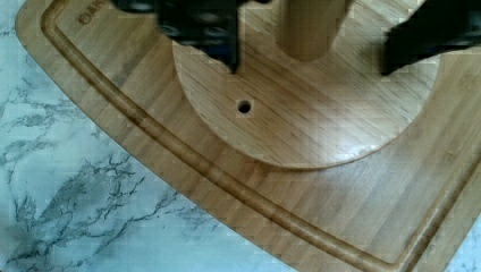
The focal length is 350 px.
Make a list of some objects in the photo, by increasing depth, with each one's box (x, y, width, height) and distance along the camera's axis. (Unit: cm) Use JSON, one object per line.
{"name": "wooden cylinder", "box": [276, 0, 77, 61], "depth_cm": 15.4}
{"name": "round wooden board", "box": [172, 0, 267, 169], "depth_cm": 18.1}
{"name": "wooden cutting board", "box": [17, 0, 464, 271], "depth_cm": 19.7}

